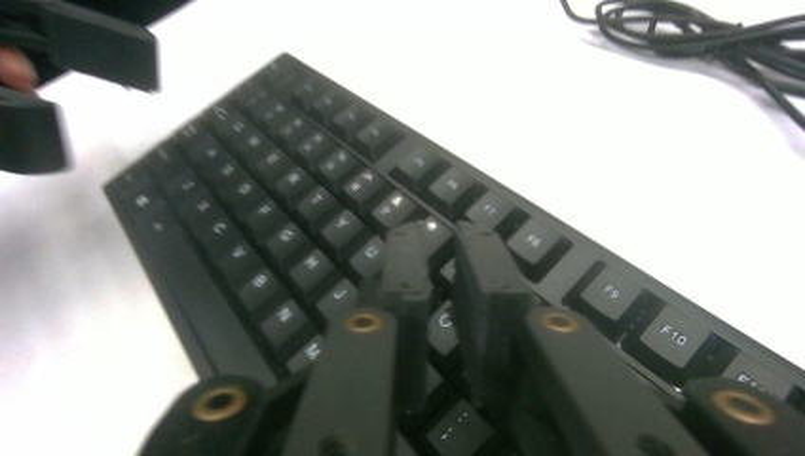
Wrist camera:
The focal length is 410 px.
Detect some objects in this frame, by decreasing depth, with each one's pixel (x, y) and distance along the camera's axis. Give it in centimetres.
- black cable: [762, 54], 17.6 cm
- black keyboard: [262, 219], 17.3 cm

